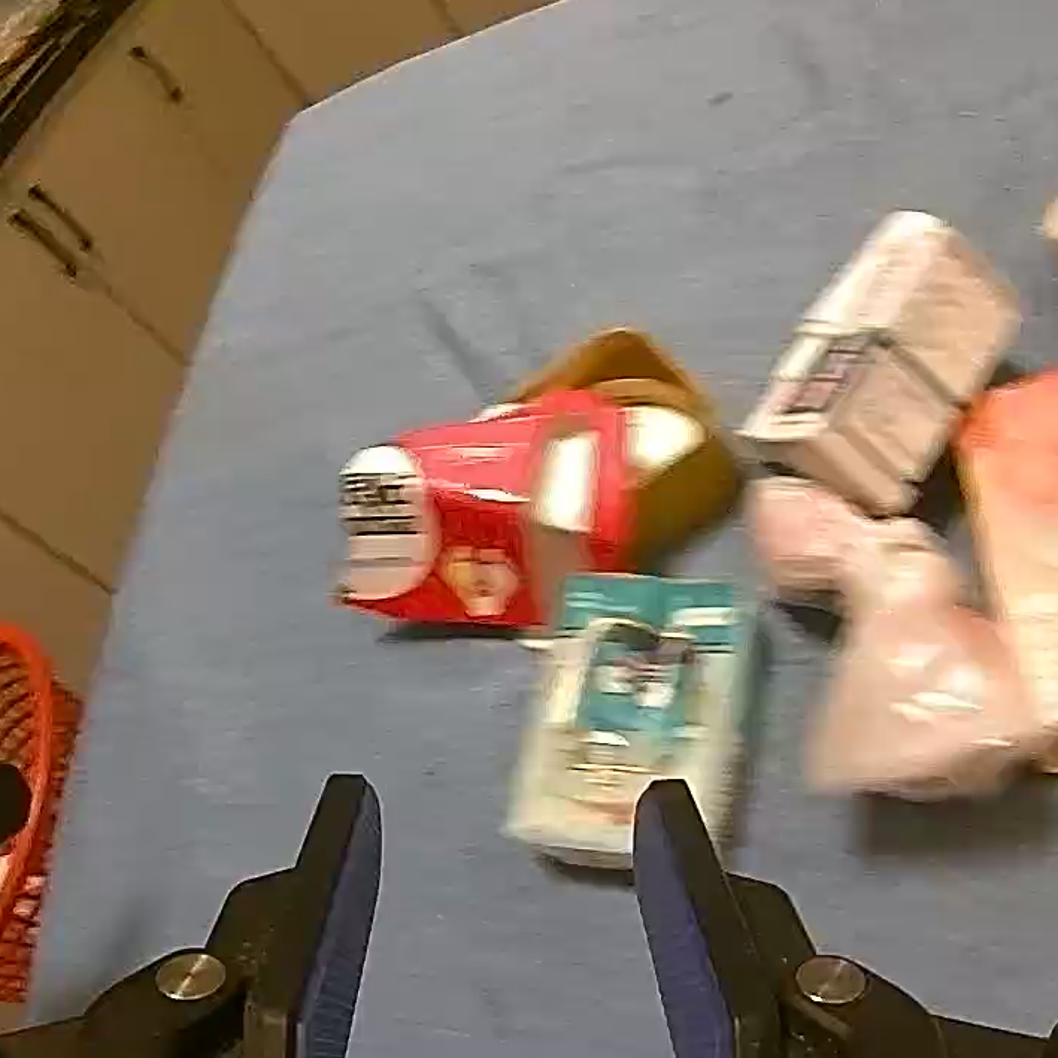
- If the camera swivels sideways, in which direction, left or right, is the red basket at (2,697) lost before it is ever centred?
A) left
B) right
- B) right
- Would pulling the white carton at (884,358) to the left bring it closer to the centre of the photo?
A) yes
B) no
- A) yes
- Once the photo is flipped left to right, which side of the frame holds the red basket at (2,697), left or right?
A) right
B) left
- A) right
